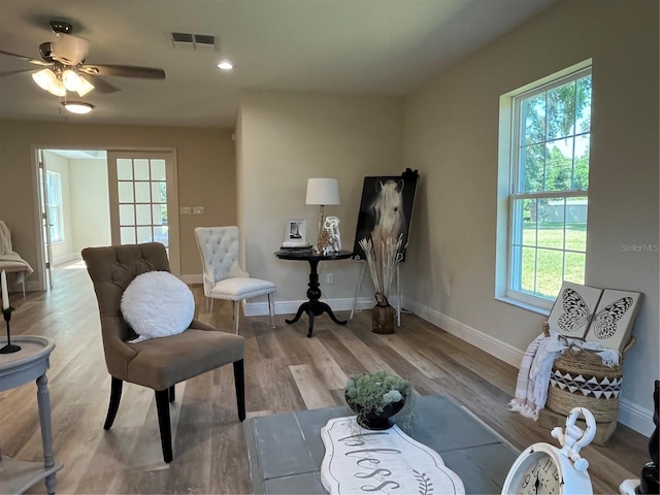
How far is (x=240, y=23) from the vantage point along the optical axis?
2957 millimetres

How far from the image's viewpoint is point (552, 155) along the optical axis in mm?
2926

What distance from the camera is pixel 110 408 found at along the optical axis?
2.28 metres

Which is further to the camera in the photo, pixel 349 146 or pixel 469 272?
pixel 349 146

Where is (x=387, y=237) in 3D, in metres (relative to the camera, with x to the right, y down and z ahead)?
(0.55, -0.09, 4.12)

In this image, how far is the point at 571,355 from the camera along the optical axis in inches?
87.3

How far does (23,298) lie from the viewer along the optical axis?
564 cm

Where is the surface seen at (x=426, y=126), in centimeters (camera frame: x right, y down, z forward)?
(99, -124, 440)

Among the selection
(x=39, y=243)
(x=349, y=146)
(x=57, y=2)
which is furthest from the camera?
(x=39, y=243)

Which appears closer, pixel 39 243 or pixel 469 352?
pixel 469 352

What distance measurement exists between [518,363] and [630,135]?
168 cm

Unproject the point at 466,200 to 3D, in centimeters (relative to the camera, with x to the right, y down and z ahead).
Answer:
(119, -41, 375)

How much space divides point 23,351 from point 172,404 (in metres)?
1.07

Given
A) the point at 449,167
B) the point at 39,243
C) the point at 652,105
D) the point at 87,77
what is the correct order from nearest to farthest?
1. the point at 652,105
2. the point at 87,77
3. the point at 449,167
4. the point at 39,243

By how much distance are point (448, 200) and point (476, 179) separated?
50 centimetres

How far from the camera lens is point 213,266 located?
4160mm

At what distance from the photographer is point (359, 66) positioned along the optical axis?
3.85 meters

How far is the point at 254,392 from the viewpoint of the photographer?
2.74 meters

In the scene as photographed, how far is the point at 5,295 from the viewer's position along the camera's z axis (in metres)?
1.75

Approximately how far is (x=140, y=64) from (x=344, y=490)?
12.4 ft

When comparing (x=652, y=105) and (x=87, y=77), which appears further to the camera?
(x=87, y=77)

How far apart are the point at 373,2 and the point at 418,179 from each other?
2.14m

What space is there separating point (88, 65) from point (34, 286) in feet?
14.8
